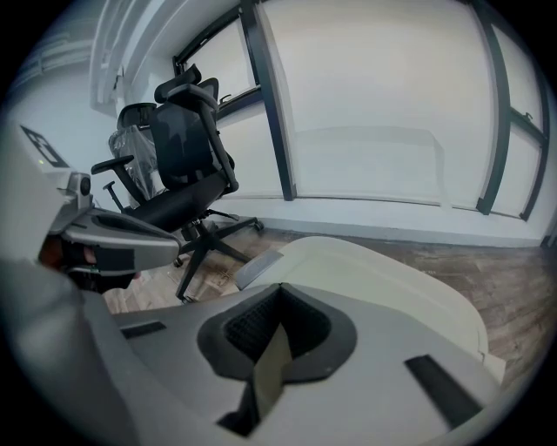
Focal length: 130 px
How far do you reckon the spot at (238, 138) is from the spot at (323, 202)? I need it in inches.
Estimated: 34 inches.
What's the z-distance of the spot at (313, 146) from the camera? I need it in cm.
81 centimetres from the camera.
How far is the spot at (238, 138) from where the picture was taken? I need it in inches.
Its depth is about 38 inches.
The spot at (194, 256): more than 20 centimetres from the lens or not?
Yep
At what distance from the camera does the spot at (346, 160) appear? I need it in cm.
Around 77 centimetres.
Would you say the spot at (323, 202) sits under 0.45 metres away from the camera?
Nope
